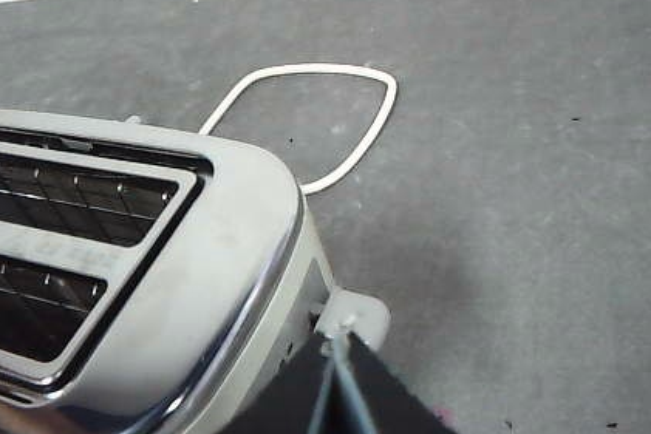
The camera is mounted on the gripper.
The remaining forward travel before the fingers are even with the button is 5.5 in.
